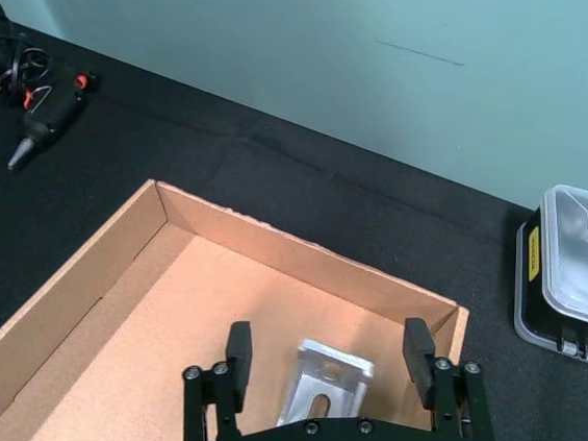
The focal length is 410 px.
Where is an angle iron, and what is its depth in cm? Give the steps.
Pixel: (324, 389)
Edges: (294, 382), (362, 401)
Apparent size = √((362 − 294)² + (401 − 382)²) = 71 px
Real size ≈ 3.7 cm
Distance = focal length × real size / apparent size = 410 × 3.7 / 71 = 21.4 cm
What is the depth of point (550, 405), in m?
0.22
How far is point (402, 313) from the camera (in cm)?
23.9
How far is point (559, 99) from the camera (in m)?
0.50
